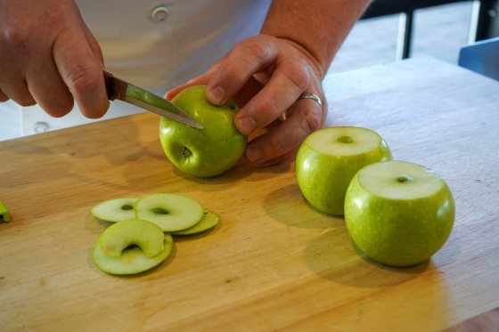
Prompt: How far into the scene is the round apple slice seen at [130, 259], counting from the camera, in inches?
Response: Estimated at 27.0 inches.

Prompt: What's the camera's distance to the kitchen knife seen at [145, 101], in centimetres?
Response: The depth is 76.0 centimetres.

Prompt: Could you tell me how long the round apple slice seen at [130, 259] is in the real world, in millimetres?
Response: Maybe 55 millimetres.

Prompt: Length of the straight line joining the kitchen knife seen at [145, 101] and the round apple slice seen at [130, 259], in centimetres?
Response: That's roughly 14.1 centimetres.

